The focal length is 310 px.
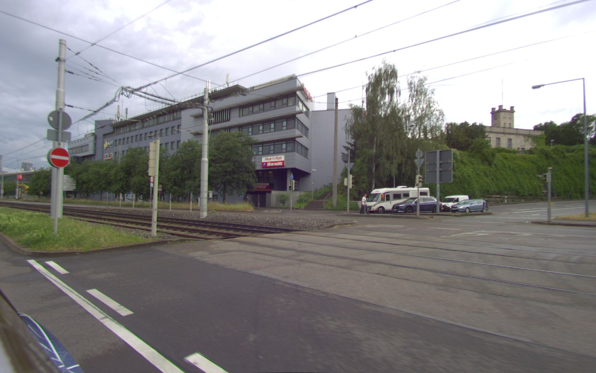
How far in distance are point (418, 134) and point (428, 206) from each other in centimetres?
1287

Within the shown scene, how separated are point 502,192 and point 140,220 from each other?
52.7 meters

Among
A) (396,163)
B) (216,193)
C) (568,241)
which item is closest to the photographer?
(568,241)

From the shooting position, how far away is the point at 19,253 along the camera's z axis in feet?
24.7

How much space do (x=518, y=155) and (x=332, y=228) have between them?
59290 mm

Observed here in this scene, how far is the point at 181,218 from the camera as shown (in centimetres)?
2229

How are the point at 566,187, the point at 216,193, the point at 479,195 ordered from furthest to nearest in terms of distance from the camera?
the point at 566,187 > the point at 479,195 > the point at 216,193

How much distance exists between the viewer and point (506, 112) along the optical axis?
3073 inches

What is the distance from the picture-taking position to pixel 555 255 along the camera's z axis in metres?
7.87

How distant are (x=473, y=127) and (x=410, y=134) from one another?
26.7 m

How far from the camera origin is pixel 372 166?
39.4 m

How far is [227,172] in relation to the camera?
38.9 m

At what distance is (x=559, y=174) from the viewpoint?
57295mm

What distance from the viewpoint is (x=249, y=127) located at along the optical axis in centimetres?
5374

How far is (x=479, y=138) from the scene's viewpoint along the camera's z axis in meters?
59.3

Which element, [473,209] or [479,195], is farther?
[479,195]

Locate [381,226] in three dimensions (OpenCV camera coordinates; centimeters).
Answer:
(463, 208, 1626)

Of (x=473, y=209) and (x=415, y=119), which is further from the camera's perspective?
(x=415, y=119)

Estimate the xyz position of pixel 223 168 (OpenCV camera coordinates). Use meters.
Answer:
(-8.85, -2.03, 39.54)

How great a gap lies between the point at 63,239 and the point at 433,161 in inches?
1071

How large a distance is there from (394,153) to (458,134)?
29514 mm

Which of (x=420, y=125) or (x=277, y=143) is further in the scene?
(x=277, y=143)

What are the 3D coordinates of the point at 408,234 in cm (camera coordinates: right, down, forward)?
(477, 195, 1277)
